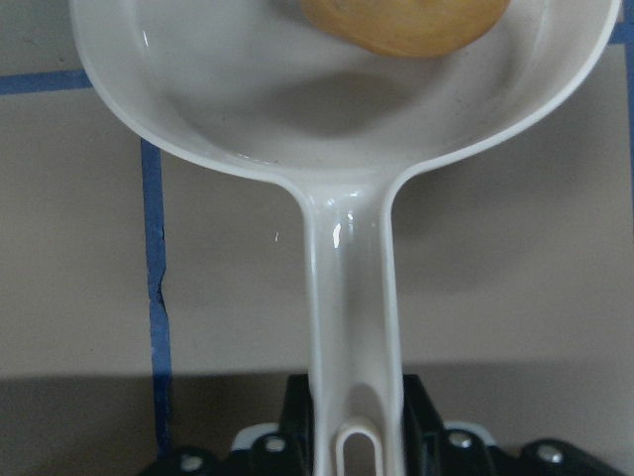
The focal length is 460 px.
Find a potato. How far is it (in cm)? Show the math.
Position in the image: (407, 19)
Edge pixels: (320, 29), (489, 29)
Span in pixels = 489 - 320 = 169 px
Actual span ≈ 7.5 cm
Distance = focal length * actual span / span in pixels = 460 * 7.5 / 169 = 20.4 cm
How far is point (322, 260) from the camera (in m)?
0.154
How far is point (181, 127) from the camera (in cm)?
22.2
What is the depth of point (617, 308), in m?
0.220
